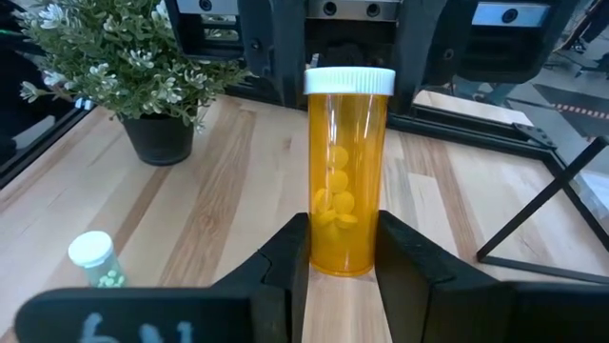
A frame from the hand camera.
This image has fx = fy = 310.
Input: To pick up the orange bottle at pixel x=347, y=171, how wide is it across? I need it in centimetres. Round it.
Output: 2 centimetres
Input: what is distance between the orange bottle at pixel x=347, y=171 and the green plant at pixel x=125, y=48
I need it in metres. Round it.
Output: 0.25 metres
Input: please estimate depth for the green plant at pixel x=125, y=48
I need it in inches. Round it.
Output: 10 inches
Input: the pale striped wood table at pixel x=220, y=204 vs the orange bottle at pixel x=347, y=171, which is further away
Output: The pale striped wood table
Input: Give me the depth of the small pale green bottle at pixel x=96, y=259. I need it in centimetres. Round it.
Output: 22 centimetres
